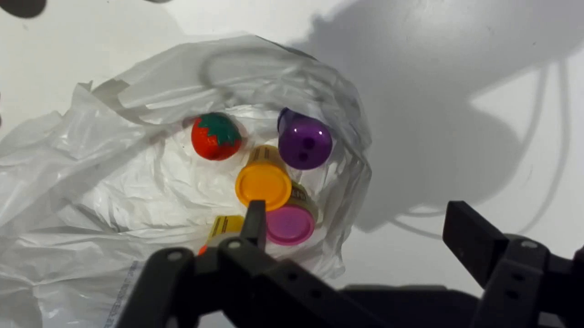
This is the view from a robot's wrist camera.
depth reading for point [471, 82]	31.0cm.
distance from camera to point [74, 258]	32.8cm.
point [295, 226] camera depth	33.1cm.
